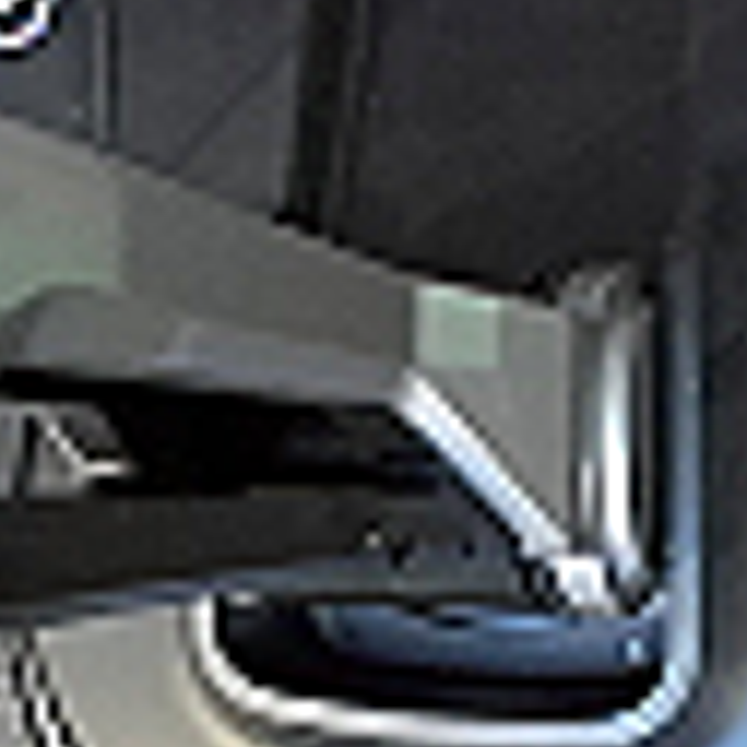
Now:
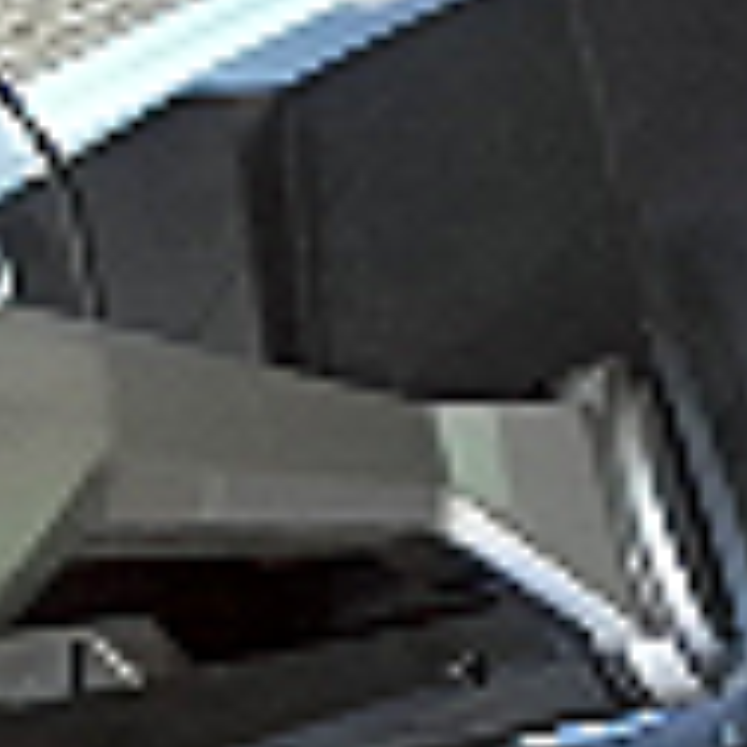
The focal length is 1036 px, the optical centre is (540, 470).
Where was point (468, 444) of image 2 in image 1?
[446, 331]
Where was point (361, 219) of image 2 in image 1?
[424, 40]
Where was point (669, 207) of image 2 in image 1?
[732, 122]
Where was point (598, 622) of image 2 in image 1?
[529, 528]
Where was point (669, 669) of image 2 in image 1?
[588, 586]
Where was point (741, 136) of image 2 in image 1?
out of view
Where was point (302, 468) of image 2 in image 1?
[260, 321]
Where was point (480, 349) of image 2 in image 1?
[505, 211]
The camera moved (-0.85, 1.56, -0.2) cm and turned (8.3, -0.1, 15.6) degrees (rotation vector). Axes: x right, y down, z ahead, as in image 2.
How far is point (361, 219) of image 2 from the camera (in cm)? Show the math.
In image 1: (424, 40)
Lens distortion: small
Without the rotation = (424, 40) rotated by (-8.3, 0.1, -15.6) degrees = (344, 249)
Parallax in y = 249 − 219 = 30 px
Pixels from centre = 249 − 470 = -221 px
Depth = (focal length × move down − pixels from centre × move ahead) / parallax = (1036 × 1.56 − (-221) × (-0.2)) / 30 = (1616.16 − 44.2) / 30 = 1571.96 / 30 = 52.4 cm
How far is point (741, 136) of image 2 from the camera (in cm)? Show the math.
In image 1: out of view, so can't triangulate
Estimated depth ≈ 42.9 cm
